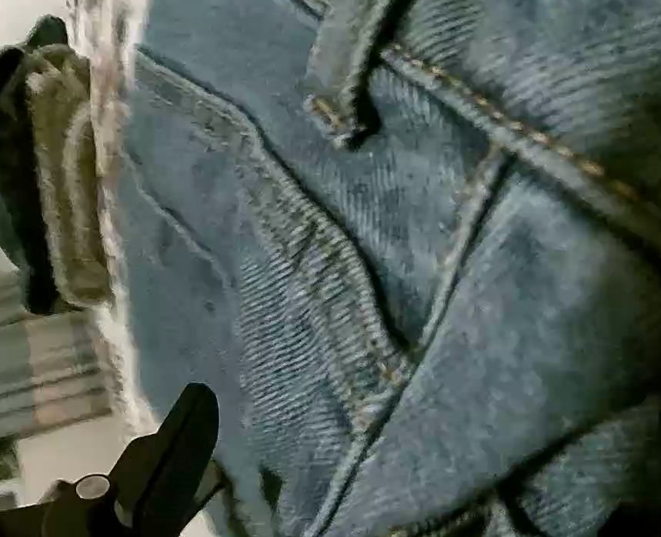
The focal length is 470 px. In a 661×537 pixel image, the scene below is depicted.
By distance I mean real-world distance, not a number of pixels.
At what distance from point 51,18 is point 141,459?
5.297 ft

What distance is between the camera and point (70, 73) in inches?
15.65

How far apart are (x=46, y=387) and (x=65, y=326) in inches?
11.85

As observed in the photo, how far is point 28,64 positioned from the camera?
382mm

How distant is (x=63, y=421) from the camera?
4.675 ft

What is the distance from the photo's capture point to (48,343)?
1675 millimetres

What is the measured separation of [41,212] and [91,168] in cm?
7.9

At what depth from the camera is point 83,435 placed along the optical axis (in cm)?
146.2

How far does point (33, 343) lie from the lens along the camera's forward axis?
1661 mm

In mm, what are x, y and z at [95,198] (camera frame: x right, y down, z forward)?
(-236, -69, 432)

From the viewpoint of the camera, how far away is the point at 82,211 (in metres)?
0.436

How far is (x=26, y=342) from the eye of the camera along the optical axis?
1656mm

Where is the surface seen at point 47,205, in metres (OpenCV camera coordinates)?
(-0.286, -0.062, 0.416)

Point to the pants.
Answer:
[467, 178]
